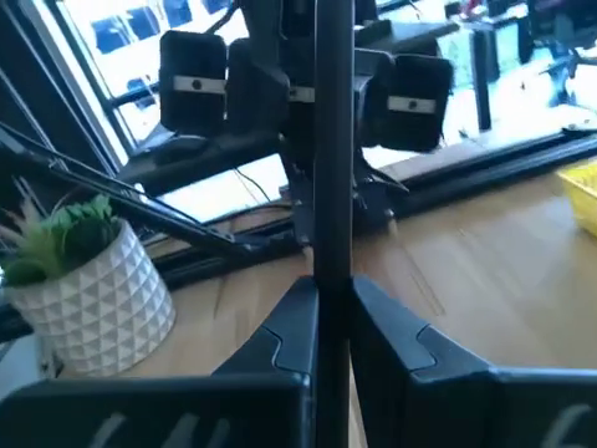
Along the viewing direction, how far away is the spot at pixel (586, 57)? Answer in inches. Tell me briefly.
The spot at pixel (586, 57) has a depth from the camera of 105.0 inches.
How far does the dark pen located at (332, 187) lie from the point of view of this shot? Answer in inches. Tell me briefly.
From the viewpoint of this photo, the dark pen located at (332, 187) is 4.0 inches away.
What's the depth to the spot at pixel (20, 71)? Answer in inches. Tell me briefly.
Measured from the camera, the spot at pixel (20, 71) is 100.9 inches away.
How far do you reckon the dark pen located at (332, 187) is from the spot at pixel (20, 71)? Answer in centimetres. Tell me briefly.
Straight-line distance, the dark pen located at (332, 187) to the spot at pixel (20, 71): 319.9 centimetres.
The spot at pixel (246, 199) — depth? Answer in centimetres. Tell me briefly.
From where the picture was taken, the spot at pixel (246, 199) is about 71.8 centimetres away.
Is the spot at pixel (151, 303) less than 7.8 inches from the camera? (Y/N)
N
